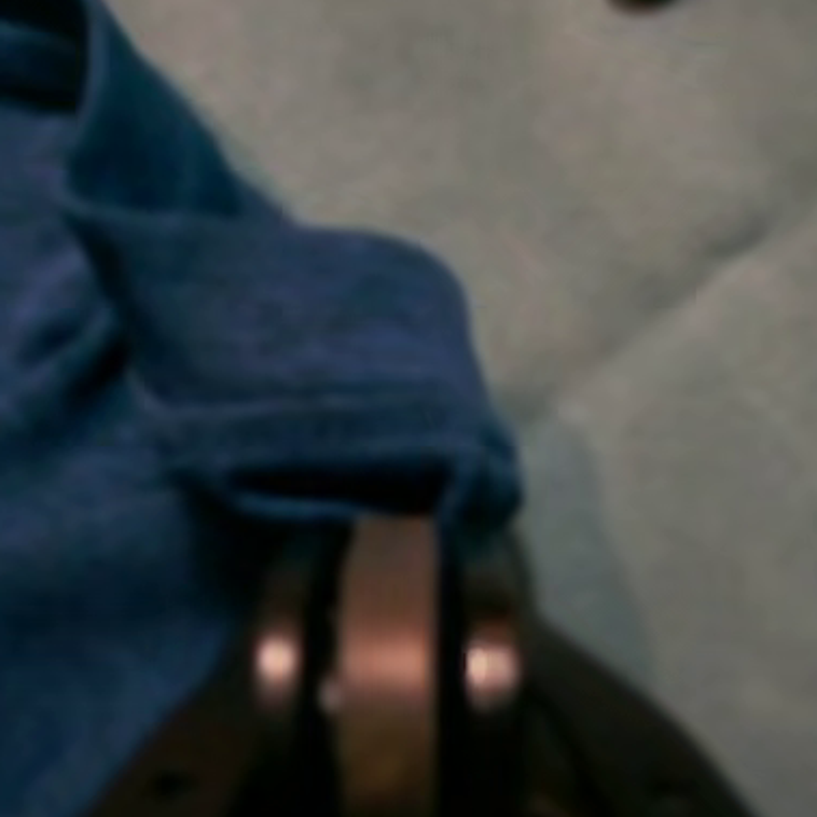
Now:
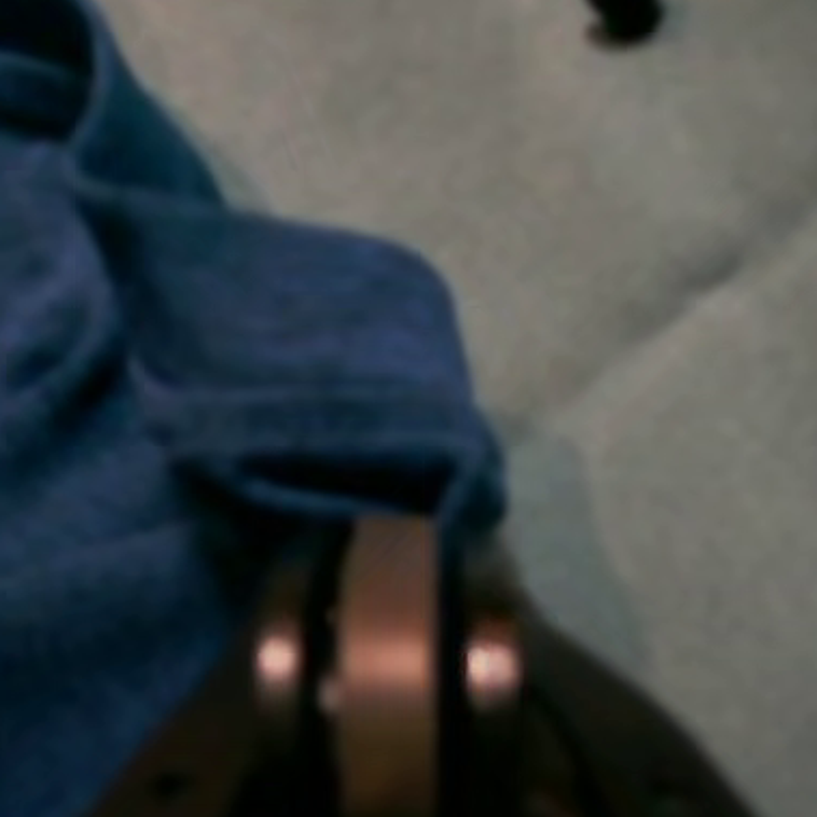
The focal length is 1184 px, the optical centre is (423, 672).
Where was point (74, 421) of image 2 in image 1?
[90, 394]
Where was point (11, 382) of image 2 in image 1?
[27, 357]
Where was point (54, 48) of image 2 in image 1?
[62, 23]
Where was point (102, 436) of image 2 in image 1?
[118, 411]
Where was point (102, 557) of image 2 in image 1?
[116, 533]
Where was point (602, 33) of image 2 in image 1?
out of view
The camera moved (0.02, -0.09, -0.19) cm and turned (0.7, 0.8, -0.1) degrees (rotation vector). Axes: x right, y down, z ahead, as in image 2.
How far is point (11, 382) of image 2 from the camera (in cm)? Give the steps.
Same point in image 1: (27, 357)
Lens distortion: small
With the camera's turn undone = (27, 357) rotated by (-0.7, -0.8, 0.1) degrees = (10, 370)
Disparity in y = 370 - 382 = -12 px
Pixels from centre = 370 - 672 = -302 px
Depth = (focal length * move down - pixels from centre * move ahead) / disparity = (1184 * (-0.09) - (-302) * (-0.19)) / (-12) = (-106.56 - 57.38) / (-12) = -163.94 / (-12) = 13.7 cm
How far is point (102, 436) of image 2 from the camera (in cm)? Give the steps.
Same point in image 1: (118, 411)
Lens distortion: small
With the camera's turn undone = (118, 411) rotated by (-0.7, -0.8, 0.1) degrees = (102, 425)
Disparity in y = 425 - 436 = -11 px
Pixels from centre = 425 - 672 = -247 px
Depth = (focal length * move down - pixels from centre * move ahead) / disparity = (1184 * (-0.09) - (-247) * (-0.19)) / (-11) = (-106.56 - 46.93) / (-11) = -153.49 / (-11) = 14.0 cm
